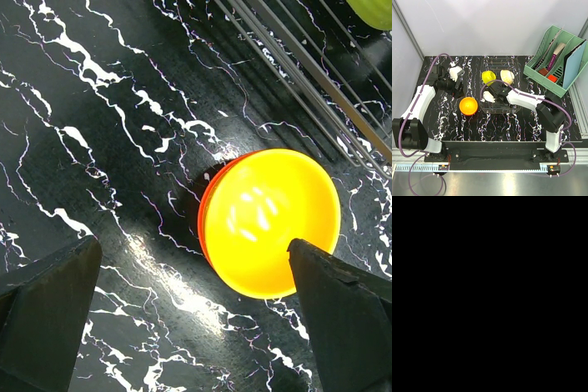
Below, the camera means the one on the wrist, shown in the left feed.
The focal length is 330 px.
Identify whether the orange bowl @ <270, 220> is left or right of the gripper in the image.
Right.

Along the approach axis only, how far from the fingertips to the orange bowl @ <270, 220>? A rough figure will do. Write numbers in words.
Three inches.

